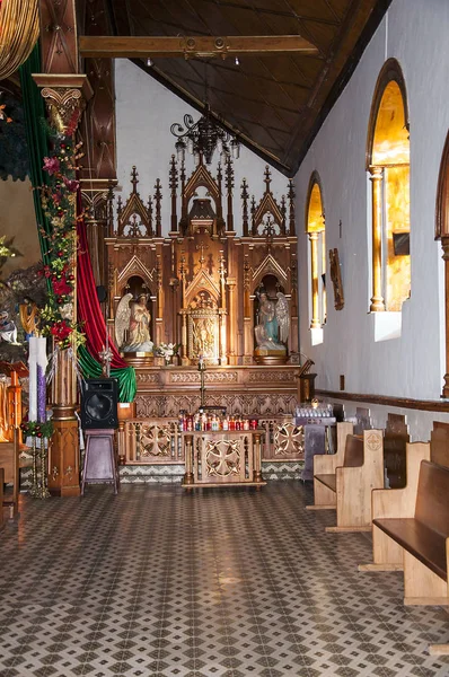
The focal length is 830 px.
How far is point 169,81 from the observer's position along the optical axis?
1474 cm

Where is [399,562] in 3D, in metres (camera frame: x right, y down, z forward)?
(1.21, 1.55, 5.72)

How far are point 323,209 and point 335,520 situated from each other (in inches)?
216

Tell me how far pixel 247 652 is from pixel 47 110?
288 inches

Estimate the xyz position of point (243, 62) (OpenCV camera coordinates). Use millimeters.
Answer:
(263, -3892, 11672)

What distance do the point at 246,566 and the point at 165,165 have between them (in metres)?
10.1

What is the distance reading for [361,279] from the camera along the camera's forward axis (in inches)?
368

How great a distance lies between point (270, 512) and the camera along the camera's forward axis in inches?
320

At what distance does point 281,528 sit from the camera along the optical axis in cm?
729

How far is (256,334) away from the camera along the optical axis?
14.3 m

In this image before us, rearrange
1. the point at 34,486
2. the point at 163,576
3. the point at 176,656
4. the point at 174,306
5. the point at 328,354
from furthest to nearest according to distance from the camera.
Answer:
the point at 174,306
the point at 328,354
the point at 34,486
the point at 163,576
the point at 176,656

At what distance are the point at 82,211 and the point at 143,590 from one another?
574cm

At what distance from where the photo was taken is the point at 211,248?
47.1ft

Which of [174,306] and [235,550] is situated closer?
[235,550]

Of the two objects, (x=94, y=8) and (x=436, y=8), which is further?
(x=94, y=8)

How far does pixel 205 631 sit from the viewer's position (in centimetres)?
441

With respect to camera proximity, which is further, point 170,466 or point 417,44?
point 170,466

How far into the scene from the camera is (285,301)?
14.4 m

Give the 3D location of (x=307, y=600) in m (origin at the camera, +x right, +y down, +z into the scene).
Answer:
(0.50, 1.58, 4.98)

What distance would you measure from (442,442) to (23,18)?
392cm

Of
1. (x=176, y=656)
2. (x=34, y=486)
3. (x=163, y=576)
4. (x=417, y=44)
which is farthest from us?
(x=34, y=486)

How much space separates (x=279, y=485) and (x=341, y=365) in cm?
186

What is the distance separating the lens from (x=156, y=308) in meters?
14.3
